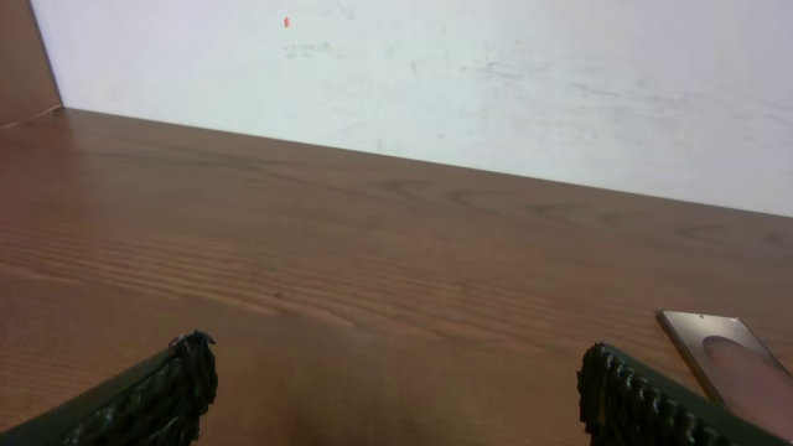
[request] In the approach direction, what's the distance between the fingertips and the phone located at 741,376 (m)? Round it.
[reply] 0.16 m
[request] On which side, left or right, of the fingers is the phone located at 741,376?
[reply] Right
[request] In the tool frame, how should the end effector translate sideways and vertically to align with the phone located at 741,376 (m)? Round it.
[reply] 0.28 m right; 0.18 m down
